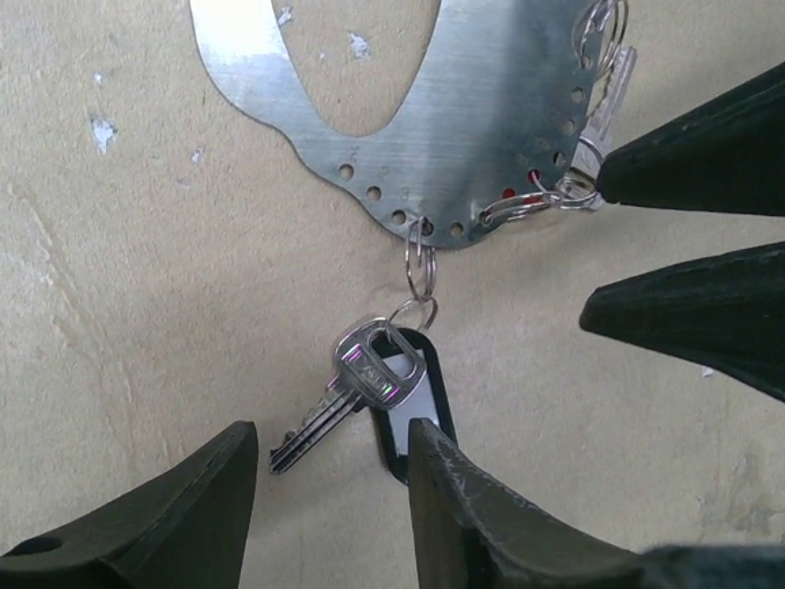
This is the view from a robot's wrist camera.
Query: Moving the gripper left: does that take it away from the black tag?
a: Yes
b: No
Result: a: Yes
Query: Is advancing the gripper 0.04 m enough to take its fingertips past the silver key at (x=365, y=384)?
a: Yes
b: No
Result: a: Yes
